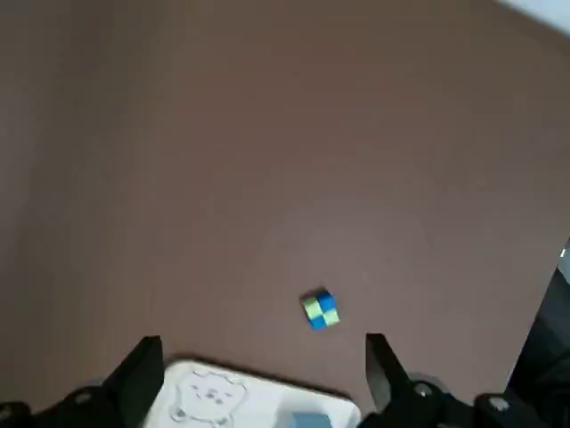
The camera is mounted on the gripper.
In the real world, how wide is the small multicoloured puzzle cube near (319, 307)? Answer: Maybe 43 mm.
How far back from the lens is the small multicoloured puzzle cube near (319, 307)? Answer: Estimated at 484 mm.
